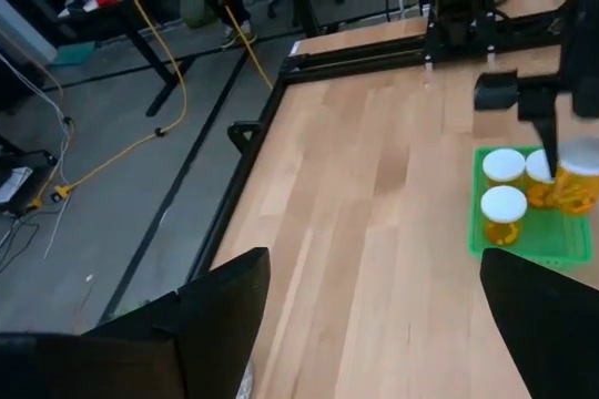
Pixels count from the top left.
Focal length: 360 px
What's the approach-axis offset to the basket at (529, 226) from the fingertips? 305mm
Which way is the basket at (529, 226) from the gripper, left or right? right
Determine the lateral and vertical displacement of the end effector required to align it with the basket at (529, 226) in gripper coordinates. 230mm right / 121mm down
